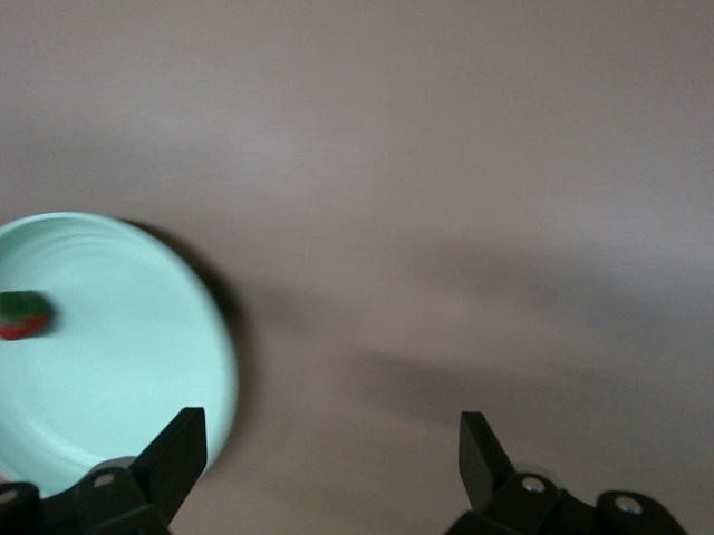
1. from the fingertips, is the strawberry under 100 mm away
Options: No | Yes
No
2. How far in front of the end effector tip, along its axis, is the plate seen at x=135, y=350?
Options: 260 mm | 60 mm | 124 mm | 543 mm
124 mm
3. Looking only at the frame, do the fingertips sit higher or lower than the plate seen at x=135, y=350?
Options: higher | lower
lower
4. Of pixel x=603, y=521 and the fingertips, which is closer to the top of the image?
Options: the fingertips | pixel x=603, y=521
the fingertips
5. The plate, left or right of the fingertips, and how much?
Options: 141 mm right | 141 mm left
141 mm left
